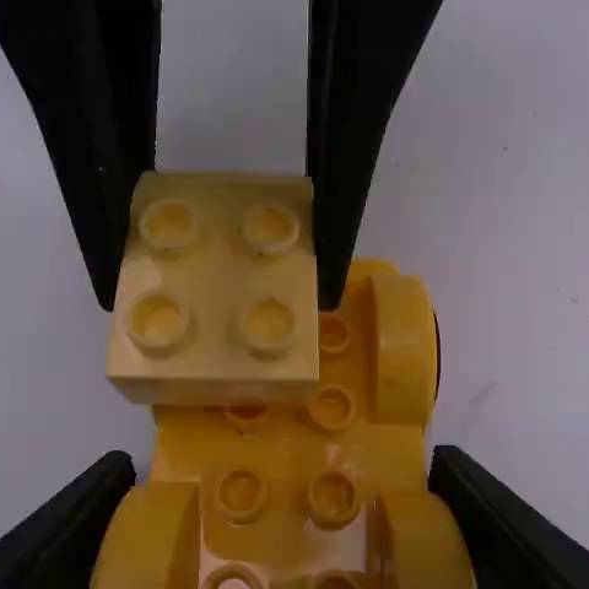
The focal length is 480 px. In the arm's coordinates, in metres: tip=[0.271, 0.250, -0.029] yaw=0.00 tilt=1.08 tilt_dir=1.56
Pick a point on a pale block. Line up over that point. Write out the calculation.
Pale block: pixel (216, 287)
Where the gripper would land: (287, 476)
Offset right in the image ≈ -0.011 m
Offset up in the image ≈ 0.019 m
Image right, in the arm's axes = (cos(yaw), sin(yaw)) = (cos(0.00), sin(0.00)) = (1.000, 0.000)
Image up, in the arm's axes = (-sin(yaw), cos(yaw)) = (0.000, 1.000)
Move = offset right × image right + offset up × image up = -0.011 × (1.000, 0.000) + 0.019 × (0.000, 1.000) = (-0.011, 0.019) m
Goal = tip + move = (0.271, 0.250) + (-0.011, 0.019) = (0.260, 0.269) m
Length of the move = √((-0.011)² + 0.019²) = 0.022 m
Lined up before the move (within 0.02 m)? 0.022 ≥ 0.02, so no
